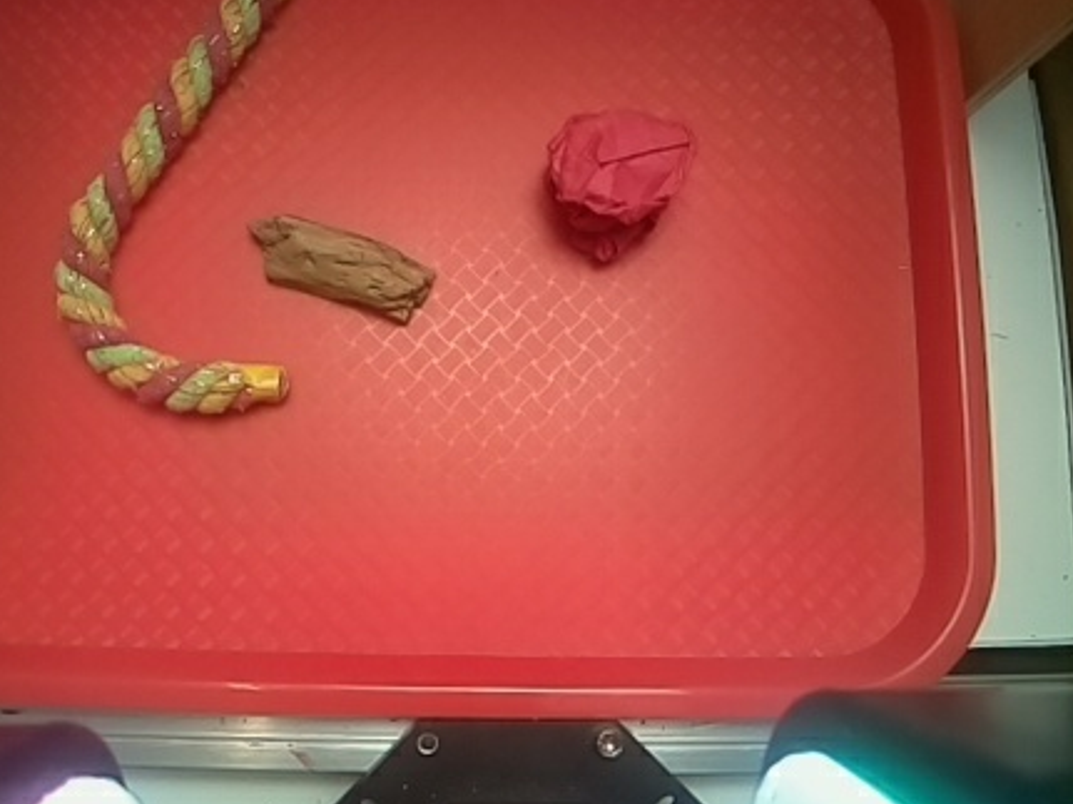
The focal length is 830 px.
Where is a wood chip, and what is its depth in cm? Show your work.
Location: (342, 267)
Endpoints: (252, 238), (429, 294)
Size in pixels = sqrt((429 - 252)**2 + (294 - 238)**2) = 186 px
True size ~ 6.6 cm
Distance from the camera = focal length * true size / size in pixels = 830 * 6.6 / 186 = 29.5 cm
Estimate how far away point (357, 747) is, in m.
0.287
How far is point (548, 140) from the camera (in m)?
0.295
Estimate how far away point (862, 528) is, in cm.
28.2
